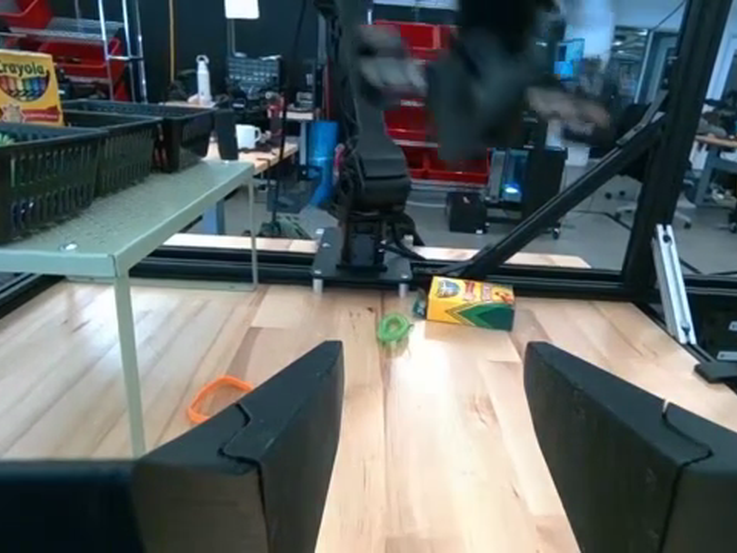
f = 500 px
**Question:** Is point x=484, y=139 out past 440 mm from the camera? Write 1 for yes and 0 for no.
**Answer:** 0

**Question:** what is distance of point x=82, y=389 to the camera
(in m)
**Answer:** 0.413

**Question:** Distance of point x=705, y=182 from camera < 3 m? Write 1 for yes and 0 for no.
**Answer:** 0

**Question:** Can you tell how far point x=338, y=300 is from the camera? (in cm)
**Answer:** 60.1

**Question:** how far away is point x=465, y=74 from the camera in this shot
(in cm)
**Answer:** 32.3

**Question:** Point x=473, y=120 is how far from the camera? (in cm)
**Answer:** 31.7

